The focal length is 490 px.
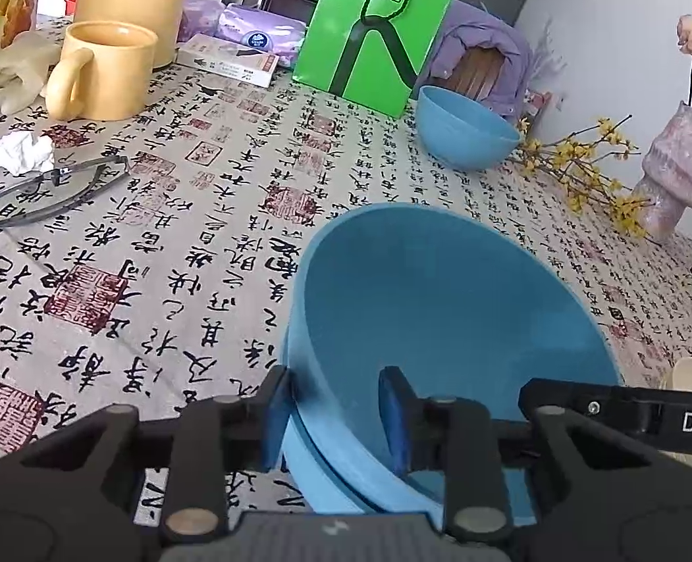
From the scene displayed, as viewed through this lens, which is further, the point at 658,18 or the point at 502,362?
the point at 658,18

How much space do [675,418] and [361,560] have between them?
0.12m

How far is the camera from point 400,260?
21.6 cm

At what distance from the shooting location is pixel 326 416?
125 millimetres

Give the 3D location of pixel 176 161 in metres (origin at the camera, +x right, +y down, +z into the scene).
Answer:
(-0.146, -0.102, 0.397)

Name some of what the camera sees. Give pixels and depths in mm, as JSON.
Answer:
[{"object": "top bowl", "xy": [446, 306], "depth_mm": 228}]

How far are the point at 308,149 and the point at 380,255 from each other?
12.78 inches

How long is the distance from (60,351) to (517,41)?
1.35 metres

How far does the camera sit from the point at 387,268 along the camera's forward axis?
21.4cm

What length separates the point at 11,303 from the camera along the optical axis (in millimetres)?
229

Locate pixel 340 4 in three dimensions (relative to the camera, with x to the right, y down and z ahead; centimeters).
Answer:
(-0.6, -37.9, 60.1)

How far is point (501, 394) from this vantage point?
0.22 m

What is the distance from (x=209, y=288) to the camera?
301mm

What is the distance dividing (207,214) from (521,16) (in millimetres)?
3104

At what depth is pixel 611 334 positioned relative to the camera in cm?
44.2

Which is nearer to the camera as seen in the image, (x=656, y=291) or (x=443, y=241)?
(x=443, y=241)

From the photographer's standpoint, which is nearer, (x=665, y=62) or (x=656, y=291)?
(x=656, y=291)

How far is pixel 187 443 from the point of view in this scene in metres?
0.08
